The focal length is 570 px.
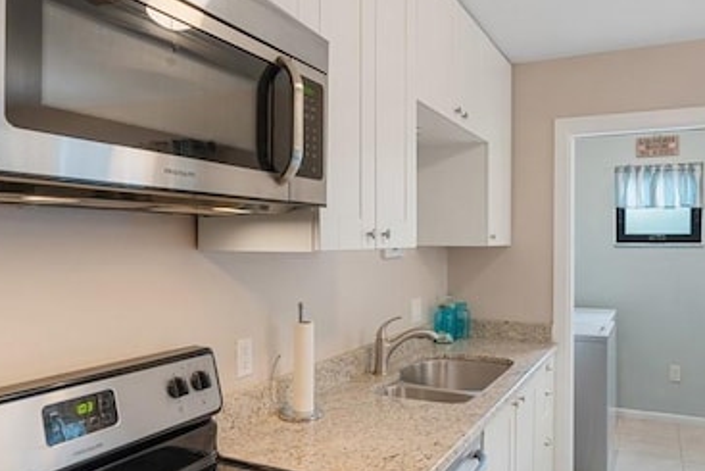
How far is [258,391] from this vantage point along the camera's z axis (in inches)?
63.7

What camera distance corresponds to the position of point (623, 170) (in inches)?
171

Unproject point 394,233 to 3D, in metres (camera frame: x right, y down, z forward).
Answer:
(0.14, -0.01, 1.76)

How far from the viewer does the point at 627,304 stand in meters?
4.31

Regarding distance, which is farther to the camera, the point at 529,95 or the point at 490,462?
the point at 529,95

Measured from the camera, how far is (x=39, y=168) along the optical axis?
745mm

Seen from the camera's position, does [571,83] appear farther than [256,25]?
Yes

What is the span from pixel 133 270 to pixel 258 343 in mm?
481

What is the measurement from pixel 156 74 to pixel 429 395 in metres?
1.57

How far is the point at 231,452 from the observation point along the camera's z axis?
1402 millimetres

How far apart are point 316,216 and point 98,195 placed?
517 millimetres

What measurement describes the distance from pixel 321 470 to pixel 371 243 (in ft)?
2.05

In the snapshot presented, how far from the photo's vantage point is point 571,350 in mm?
2966

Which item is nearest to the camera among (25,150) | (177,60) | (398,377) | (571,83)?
(25,150)

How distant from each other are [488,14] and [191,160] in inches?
75.0

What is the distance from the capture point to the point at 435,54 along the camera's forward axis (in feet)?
6.79

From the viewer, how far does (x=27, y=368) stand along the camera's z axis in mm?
1117

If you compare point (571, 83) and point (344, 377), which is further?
point (571, 83)

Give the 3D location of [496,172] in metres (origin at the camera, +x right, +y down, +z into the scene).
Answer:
(0.74, -0.32, 2.82)

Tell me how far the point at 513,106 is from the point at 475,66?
0.70 m

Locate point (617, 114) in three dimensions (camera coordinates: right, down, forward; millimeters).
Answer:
(1382, -629, 2831)

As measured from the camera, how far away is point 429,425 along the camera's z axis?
1564mm

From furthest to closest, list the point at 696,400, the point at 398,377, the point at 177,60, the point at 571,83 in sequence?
the point at 696,400 → the point at 571,83 → the point at 398,377 → the point at 177,60
